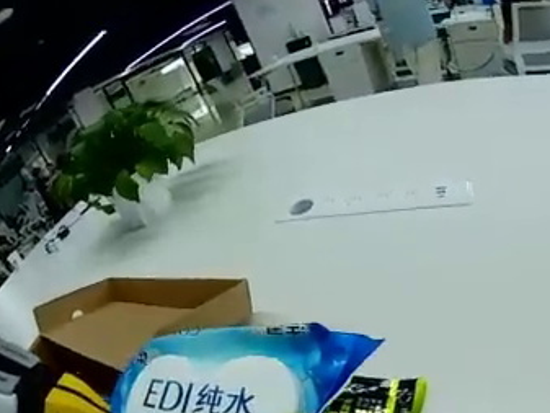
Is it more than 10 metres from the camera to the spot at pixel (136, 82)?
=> no
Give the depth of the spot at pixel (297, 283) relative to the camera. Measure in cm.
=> Maybe 39.0 centimetres.
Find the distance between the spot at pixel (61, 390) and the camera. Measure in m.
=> The depth is 0.159 metres.
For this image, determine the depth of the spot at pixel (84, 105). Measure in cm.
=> 571.9 centimetres or so.
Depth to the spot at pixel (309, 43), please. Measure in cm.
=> The depth is 502.3 centimetres.
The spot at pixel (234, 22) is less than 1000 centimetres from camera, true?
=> yes
